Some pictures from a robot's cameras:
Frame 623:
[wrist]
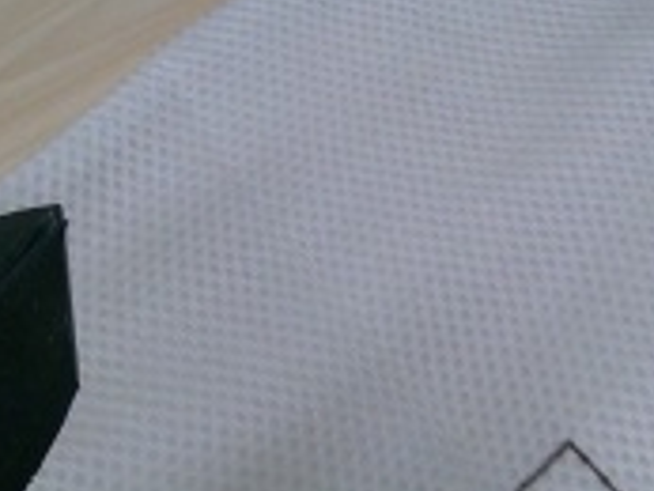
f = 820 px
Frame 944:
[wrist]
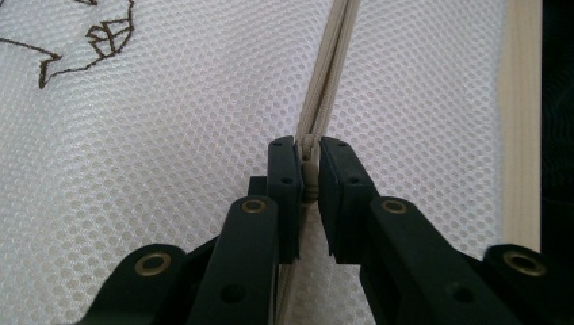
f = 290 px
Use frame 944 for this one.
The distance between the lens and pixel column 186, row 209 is 4 inches.
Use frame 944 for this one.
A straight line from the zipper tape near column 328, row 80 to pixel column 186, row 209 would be 3 inches long.
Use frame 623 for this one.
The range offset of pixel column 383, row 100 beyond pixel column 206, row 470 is 2 inches.
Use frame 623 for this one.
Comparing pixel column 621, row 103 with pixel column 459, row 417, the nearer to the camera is pixel column 459, row 417.
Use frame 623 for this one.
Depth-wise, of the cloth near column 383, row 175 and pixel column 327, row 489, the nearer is pixel column 327, row 489.
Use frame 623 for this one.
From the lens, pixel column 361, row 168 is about 9 inches away.
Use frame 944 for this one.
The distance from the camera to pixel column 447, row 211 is 5 inches.
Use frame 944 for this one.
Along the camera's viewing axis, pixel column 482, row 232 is 5 inches out.
